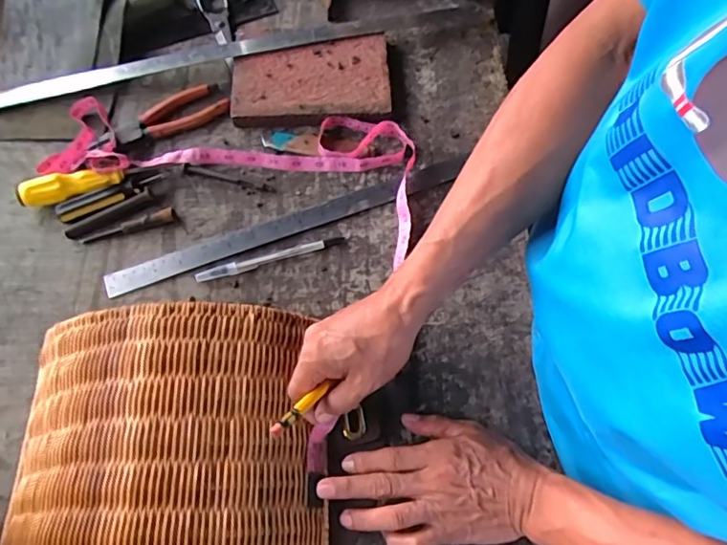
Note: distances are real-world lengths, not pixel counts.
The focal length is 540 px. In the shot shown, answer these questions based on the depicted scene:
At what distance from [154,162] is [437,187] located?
0.316m

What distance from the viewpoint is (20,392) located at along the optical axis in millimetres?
496

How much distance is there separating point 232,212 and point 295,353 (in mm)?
190

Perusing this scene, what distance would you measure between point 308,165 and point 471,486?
1.210ft

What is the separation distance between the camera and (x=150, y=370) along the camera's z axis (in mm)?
428

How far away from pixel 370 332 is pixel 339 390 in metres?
0.060

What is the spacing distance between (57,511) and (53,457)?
44mm

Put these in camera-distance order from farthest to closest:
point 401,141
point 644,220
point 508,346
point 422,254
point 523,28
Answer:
point 523,28
point 401,141
point 508,346
point 422,254
point 644,220

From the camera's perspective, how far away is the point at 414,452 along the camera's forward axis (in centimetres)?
43.3

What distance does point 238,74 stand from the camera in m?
0.645

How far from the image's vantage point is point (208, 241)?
22.11 inches

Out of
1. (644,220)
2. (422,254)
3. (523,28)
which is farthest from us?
(523,28)

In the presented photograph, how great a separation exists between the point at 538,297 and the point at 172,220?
38.1cm

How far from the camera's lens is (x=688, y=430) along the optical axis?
256mm

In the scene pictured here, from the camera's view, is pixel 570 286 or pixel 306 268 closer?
pixel 570 286

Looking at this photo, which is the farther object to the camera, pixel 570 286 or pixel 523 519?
pixel 523 519

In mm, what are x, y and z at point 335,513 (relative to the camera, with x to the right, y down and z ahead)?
(-23, 198, 444)

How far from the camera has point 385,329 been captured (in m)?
0.402

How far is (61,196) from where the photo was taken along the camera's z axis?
569 mm

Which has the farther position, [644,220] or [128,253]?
[128,253]

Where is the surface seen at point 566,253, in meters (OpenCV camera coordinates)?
(0.128, -0.012, 0.340)

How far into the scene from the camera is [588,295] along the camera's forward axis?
314 millimetres

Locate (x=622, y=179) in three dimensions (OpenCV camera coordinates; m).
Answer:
(0.141, -0.051, 0.295)
